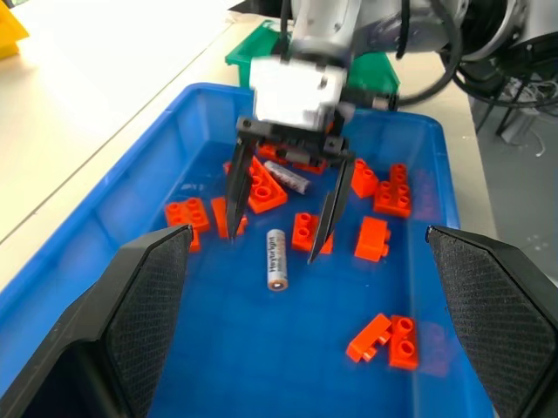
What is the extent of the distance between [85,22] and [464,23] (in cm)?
61.2

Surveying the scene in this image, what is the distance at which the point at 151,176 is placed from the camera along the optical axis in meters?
0.272

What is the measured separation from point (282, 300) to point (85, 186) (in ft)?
0.683

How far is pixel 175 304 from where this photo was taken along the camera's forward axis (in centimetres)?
8.5

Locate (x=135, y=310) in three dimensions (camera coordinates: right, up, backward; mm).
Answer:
(-28, -19, -65)

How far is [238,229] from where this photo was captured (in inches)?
10.56

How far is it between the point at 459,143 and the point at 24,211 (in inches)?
16.72

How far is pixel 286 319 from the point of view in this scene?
0.746 feet

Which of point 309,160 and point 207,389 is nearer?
point 207,389

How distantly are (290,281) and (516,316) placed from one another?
0.615ft

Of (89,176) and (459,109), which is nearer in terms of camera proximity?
(89,176)

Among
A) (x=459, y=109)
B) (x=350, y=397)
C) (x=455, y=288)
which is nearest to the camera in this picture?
(x=455, y=288)

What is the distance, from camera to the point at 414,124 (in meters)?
0.301

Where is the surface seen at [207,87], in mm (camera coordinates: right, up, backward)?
(-69, 117, -325)

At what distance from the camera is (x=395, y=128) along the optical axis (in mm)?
311

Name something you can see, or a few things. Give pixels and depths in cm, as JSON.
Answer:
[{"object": "dozen orange bricks", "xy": [389, 335], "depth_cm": 20.9}]

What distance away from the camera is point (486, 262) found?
0.245 ft

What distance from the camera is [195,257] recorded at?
10.10 inches
